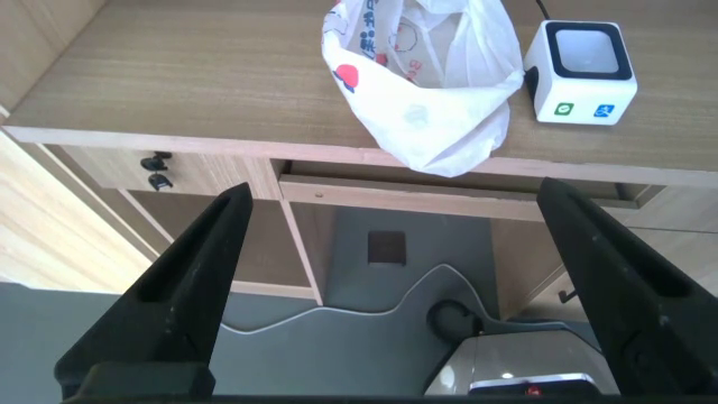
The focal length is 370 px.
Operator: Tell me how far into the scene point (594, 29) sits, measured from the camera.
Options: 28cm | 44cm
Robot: 44cm
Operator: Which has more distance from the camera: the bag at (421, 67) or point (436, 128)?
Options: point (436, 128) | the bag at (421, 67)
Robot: the bag at (421, 67)
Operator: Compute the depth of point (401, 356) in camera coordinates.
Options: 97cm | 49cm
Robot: 97cm
